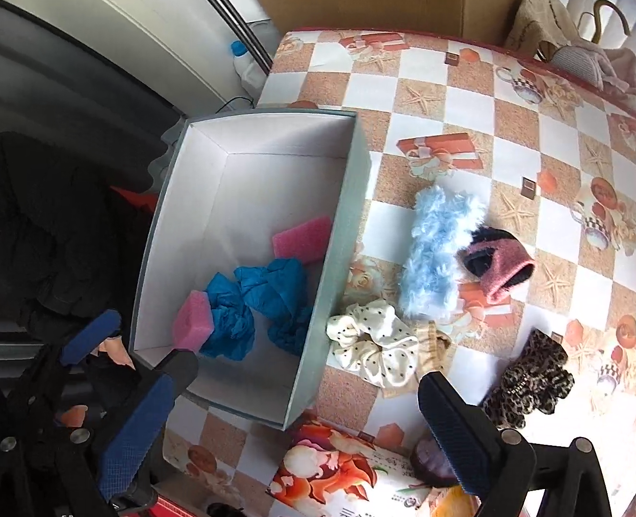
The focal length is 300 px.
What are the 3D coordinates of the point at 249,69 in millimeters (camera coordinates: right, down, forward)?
(-213, -643, 836)

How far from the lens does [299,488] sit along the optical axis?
22.8 centimetres

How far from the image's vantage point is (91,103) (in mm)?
690

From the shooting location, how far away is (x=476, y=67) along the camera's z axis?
0.301 metres

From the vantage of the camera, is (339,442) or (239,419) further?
(239,419)

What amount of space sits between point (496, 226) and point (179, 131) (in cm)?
125.1

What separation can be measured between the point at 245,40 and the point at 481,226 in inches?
29.40

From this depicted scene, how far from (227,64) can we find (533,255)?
3.547 feet

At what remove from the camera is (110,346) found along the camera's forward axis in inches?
20.58

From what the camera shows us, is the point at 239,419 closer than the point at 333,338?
No

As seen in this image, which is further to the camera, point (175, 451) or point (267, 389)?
point (175, 451)

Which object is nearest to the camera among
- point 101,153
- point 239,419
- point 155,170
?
point 239,419

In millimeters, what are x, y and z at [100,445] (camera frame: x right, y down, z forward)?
(-59, 50, 53)

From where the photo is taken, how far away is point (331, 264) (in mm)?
240

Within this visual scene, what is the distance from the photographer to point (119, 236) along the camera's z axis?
533 millimetres

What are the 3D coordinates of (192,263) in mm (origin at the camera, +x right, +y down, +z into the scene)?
(-162, 4, 361)

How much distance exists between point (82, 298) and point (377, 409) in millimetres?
610

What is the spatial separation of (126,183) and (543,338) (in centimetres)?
129.2

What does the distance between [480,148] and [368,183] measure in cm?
14.6

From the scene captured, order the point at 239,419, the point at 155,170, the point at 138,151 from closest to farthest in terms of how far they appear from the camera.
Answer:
the point at 239,419 < the point at 138,151 < the point at 155,170

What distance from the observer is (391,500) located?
0.669ft

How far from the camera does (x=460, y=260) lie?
0.287 m

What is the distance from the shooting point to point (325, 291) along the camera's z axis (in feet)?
0.786
